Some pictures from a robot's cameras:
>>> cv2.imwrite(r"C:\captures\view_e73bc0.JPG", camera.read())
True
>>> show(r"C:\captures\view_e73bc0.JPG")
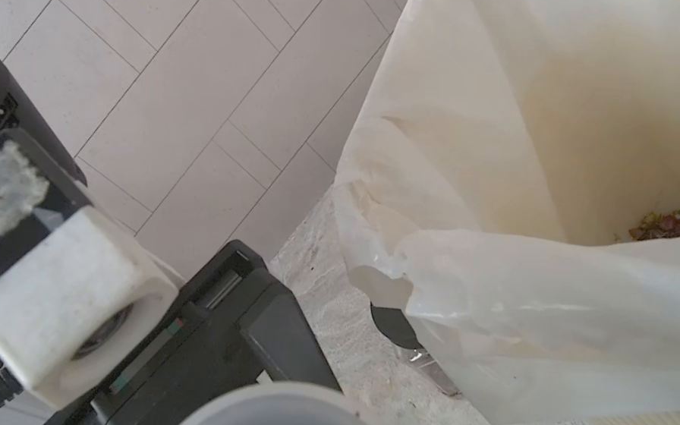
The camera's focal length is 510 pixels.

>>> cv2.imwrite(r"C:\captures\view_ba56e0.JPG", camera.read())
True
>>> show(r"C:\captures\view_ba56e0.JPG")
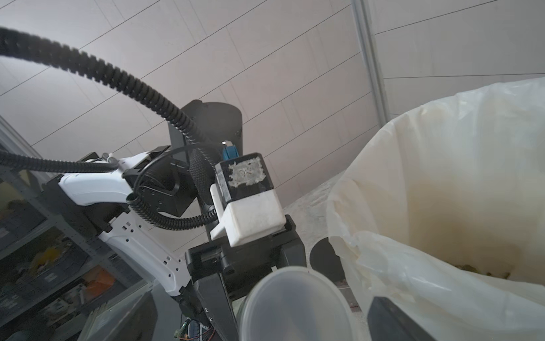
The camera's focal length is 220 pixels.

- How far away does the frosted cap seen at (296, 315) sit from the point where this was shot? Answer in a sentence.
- Its depth is about 10.4 cm.
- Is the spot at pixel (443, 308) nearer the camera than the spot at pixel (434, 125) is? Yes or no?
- yes
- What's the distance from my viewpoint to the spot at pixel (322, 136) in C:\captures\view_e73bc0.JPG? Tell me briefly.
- 83.7 cm, roughly.
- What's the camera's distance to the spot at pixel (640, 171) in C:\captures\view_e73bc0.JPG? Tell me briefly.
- Maybe 41.0 cm.
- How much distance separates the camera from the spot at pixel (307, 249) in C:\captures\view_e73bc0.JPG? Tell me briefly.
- 76.1 cm or so.
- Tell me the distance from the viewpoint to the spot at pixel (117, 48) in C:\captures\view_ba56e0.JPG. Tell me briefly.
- Roughly 60.5 cm.
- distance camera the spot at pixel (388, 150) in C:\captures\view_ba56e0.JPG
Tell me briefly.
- Depth: 29.7 cm.
